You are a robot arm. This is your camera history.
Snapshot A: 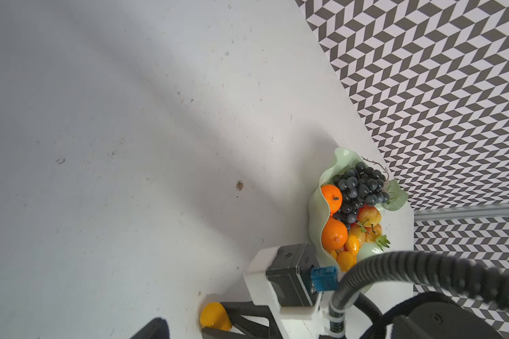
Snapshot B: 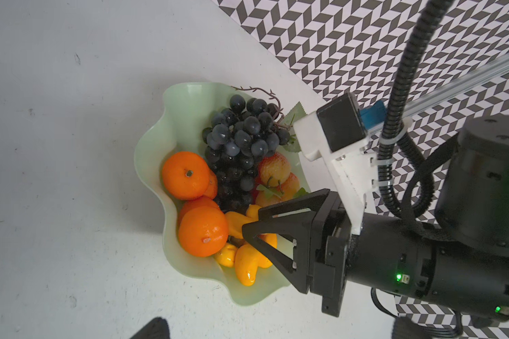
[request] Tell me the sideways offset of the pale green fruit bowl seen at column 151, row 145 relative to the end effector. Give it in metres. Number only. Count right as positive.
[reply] -0.095
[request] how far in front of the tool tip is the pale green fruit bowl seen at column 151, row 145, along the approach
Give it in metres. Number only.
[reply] 0.119
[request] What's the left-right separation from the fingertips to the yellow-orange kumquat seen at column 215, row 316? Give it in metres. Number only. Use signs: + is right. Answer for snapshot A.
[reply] -0.054
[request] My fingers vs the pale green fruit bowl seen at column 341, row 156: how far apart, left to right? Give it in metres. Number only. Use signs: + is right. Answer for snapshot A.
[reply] 0.124
